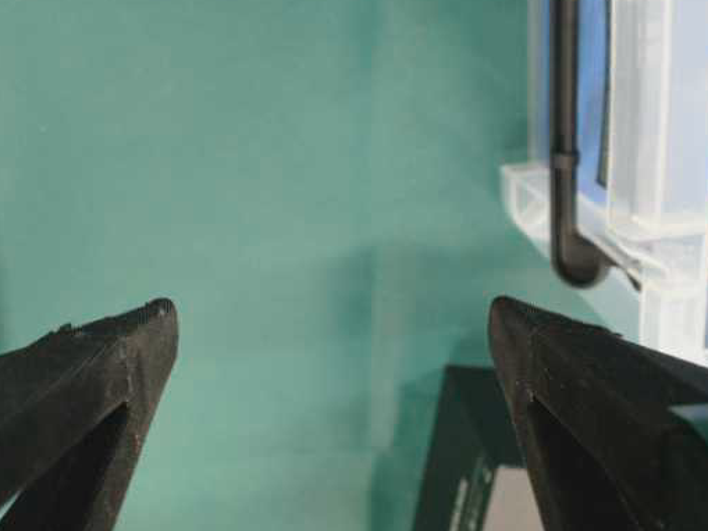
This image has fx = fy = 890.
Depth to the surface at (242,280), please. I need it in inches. I'd estimate 15.8 inches.
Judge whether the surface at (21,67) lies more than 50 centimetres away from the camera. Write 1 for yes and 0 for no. 0
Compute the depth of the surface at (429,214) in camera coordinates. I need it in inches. Estimated at 16.0 inches.
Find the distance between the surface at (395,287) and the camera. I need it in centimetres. It's roughly 41.6 centimetres from the lens.
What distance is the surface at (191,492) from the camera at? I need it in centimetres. Looks like 43.7 centimetres.
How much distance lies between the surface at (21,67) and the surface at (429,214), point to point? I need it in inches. Approximately 7.3 inches.
